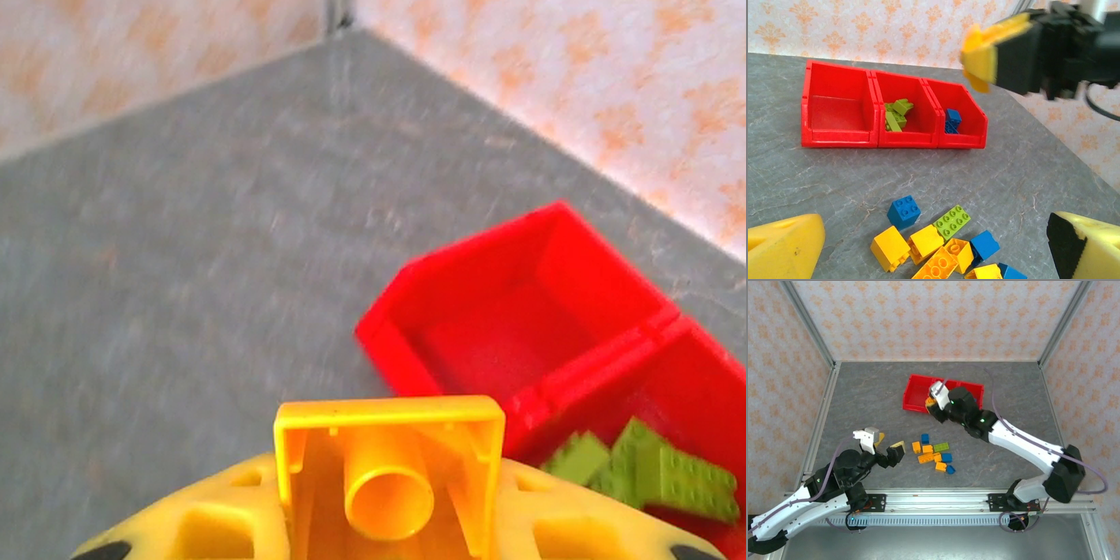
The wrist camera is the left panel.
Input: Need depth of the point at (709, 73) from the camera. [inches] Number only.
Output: 17.5
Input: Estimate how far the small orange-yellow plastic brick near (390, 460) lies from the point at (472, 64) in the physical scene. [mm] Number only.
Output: 644
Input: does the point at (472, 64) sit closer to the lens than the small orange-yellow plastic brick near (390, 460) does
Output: Nope.
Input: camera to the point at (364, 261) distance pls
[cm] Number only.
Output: 45.5
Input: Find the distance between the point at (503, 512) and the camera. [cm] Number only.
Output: 7.0
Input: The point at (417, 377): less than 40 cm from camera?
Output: Yep.
